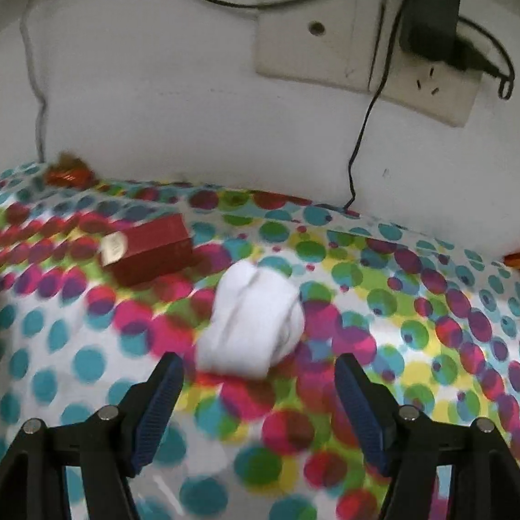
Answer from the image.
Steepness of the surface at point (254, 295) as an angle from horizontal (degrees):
10
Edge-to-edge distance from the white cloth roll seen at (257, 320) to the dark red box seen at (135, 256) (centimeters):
5.0
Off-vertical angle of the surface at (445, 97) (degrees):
2
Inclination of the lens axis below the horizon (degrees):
48
